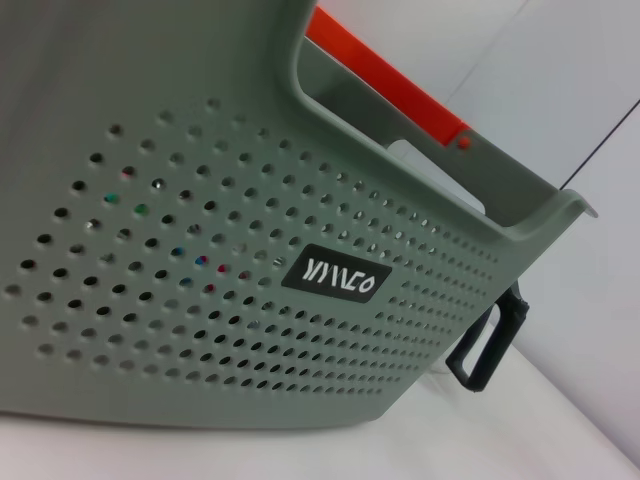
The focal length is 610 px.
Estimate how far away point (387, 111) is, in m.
0.487
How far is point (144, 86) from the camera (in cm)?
16.5
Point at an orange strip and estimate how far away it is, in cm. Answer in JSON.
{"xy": [327, 34], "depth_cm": 47.7}
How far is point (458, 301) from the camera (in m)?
0.338
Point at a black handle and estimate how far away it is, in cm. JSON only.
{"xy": [514, 309], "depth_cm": 51.8}
